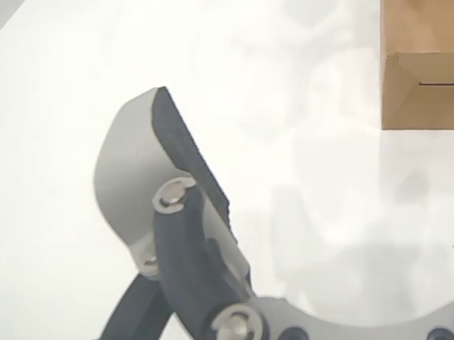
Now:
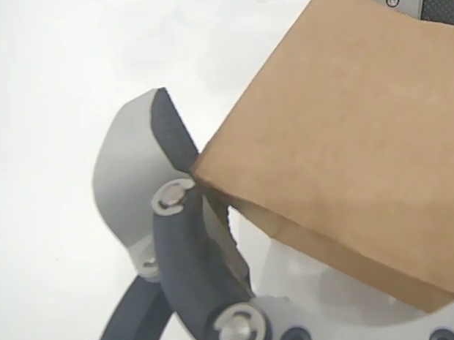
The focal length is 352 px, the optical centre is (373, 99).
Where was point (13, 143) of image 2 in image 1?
[128, 84]
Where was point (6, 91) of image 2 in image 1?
[113, 48]
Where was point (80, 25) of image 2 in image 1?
out of view
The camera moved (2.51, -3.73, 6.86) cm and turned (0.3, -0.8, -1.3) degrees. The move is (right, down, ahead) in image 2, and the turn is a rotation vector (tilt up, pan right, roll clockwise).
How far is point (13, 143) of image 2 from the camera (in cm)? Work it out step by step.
Match in image 1: (128, 84)
Lens distortion: too large to triangulate
Depth by eye ≈ 17.9 cm
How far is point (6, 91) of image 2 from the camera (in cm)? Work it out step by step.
Match in image 1: (113, 48)
Lens distortion: too large to triangulate
Depth by eye ≈ 19.5 cm
